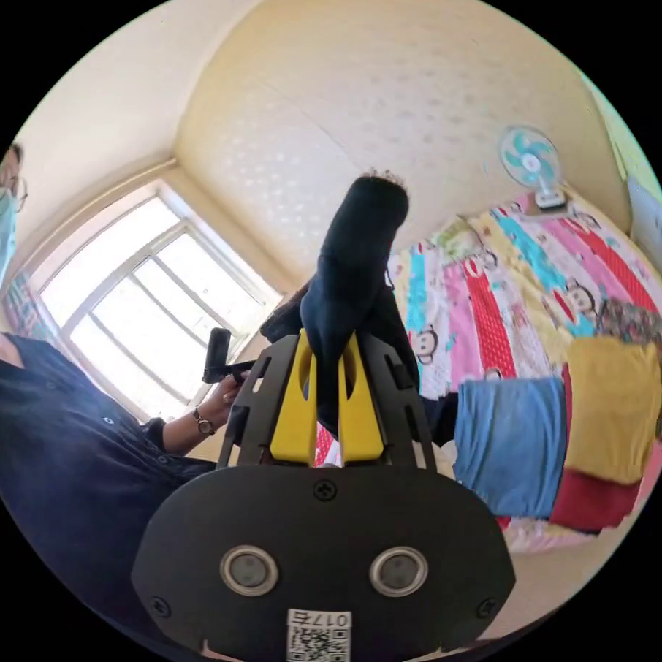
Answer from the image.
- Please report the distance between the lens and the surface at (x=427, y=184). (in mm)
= 925
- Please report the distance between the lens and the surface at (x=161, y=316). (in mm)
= 1332
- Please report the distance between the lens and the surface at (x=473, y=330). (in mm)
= 590
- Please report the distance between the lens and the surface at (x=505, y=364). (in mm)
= 442
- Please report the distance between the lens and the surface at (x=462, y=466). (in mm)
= 329
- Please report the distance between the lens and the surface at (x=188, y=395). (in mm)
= 1345
